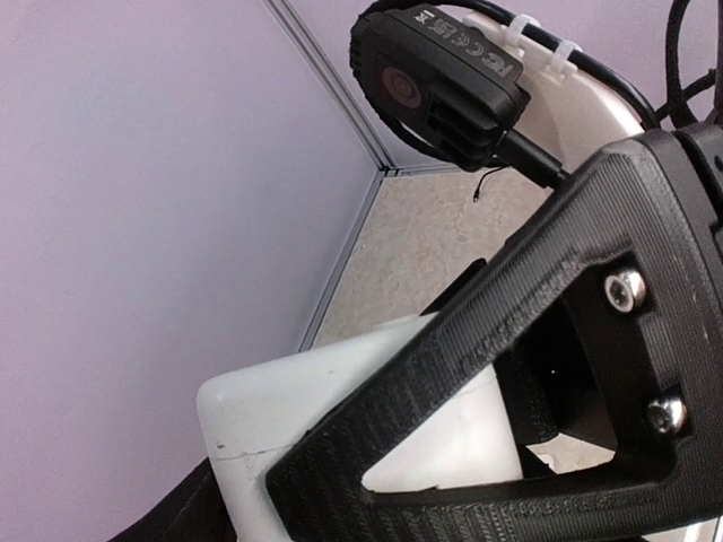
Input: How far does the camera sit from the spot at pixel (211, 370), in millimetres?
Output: about 610 mm
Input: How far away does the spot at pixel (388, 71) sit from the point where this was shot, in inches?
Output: about 4.1 in
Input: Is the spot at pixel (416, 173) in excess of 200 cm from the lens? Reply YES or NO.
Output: NO
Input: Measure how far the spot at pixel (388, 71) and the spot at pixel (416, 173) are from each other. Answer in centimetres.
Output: about 81.7 cm
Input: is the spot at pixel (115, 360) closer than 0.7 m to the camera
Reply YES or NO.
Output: YES
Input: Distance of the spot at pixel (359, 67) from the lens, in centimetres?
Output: about 11.3 cm
